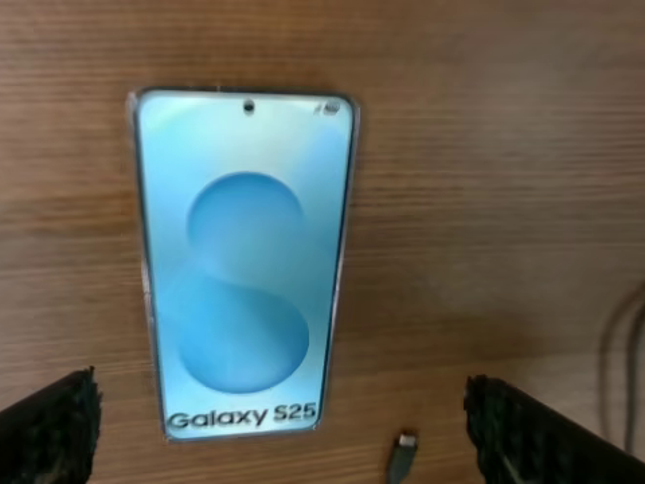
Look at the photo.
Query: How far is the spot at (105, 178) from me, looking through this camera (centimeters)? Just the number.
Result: 13.7
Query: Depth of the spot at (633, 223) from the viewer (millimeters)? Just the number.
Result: 200
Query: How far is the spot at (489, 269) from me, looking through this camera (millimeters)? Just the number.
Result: 192
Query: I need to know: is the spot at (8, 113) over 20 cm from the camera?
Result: no
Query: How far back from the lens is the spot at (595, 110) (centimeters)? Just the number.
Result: 17.2
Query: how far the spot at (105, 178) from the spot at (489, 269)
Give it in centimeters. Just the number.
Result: 15.6
